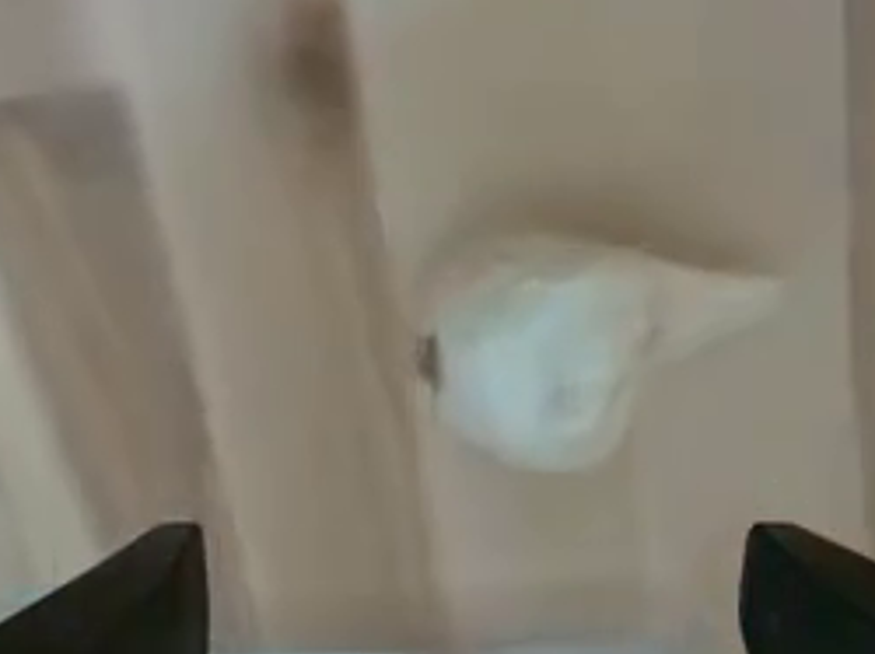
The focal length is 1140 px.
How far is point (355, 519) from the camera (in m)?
0.25
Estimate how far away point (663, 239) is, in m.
0.22
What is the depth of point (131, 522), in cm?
25.0
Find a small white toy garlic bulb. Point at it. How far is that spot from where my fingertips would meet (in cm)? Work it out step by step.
Where the fingertips would meet: at (476, 584), depth ≈ 11.0 cm
Small white toy garlic bulb: at (561, 351), depth ≈ 18.9 cm
Ahead = object depth - fingertip depth = 18.9 - 11.0 = 7.9 cm
Right of the fingertips ≈ 2.2 cm
Down from the fingertips ≈ -2.5 cm
Straight-line distance = √(ahead² + right² + down²) = √(7.9² + 2.2² + (-2.5)²) = 8.6 cm
